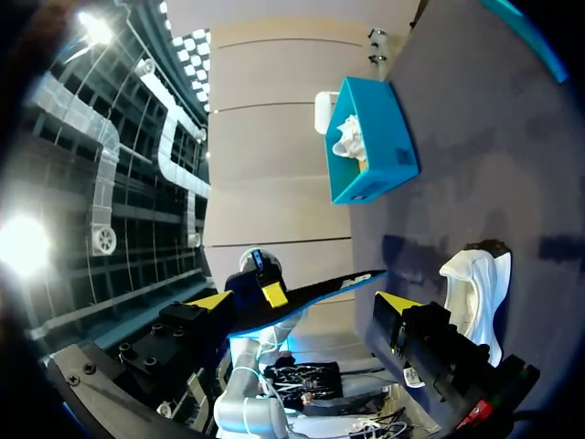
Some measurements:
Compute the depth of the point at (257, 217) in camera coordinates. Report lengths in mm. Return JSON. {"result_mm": 1727}
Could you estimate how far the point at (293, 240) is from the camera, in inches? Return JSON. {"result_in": 66.5}
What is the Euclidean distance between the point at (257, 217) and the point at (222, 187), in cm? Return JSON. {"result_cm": 50.9}
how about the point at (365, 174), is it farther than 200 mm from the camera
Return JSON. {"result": true}
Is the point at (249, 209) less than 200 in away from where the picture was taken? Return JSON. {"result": true}
